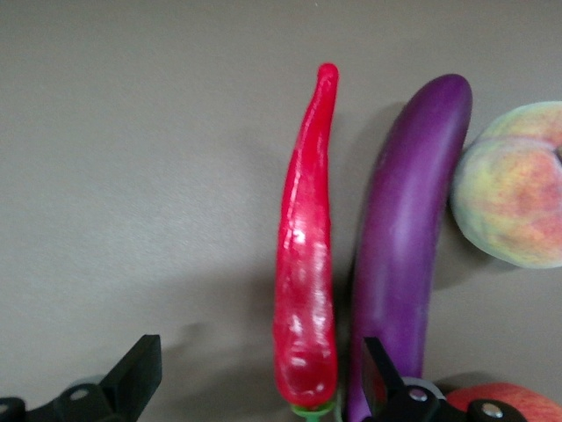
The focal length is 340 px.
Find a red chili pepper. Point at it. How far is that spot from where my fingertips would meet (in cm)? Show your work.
Where the fingertips would meet: pixel (262, 343), depth ≈ 16.4 cm
Red chili pepper: pixel (303, 321), depth ≈ 16.4 cm
Ahead = object depth − fingertip depth = 16.4 − 16.4 = 0.0 cm
Right of the fingertips ≈ 2.0 cm
Down from the fingertips ≈ -1.1 cm
Distance = √(ahead² + right² + down²) = √(0.0² + 2.0² + (-1.1)²) = 2.3 cm
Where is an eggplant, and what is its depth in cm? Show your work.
Position in the image: (420, 154)
Edge pixels: (359, 239), (435, 254)
Size in pixels = √((435 − 359)² + (254 − 239)²) = 77 px
Physical size ≈ 3.7 cm
Depth = focal length × physical size ÷ size in pixels = 340 × 3.7 ÷ 77 = 16.3 cm
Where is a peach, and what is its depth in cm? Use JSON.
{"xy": [506, 192], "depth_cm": 13.8}
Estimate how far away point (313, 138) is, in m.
0.162
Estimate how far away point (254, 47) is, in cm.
20.3
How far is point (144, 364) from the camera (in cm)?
13.2
